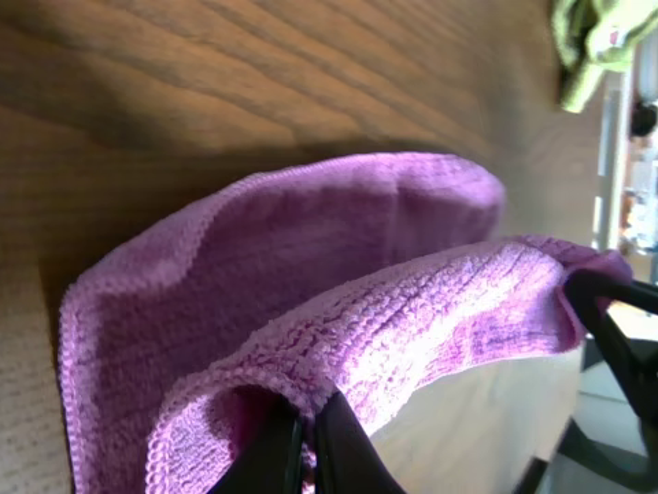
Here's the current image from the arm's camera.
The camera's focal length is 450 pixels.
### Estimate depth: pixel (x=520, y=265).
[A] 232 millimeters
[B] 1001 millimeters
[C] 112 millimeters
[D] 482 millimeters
[A]

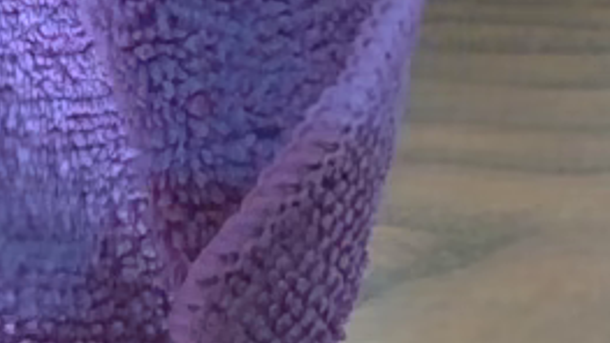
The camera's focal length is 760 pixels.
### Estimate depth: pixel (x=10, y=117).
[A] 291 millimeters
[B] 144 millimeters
[B]

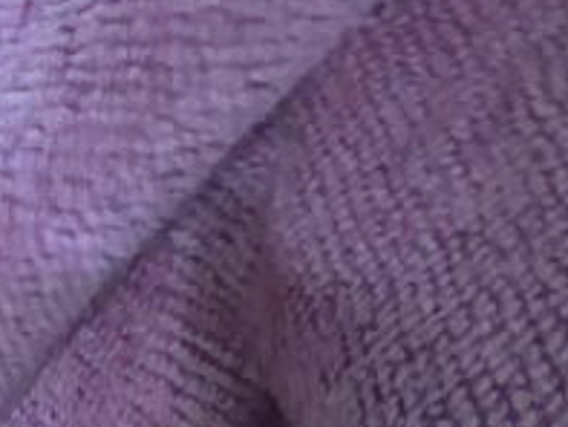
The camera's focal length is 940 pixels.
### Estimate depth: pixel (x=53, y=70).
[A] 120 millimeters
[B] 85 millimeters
[B]

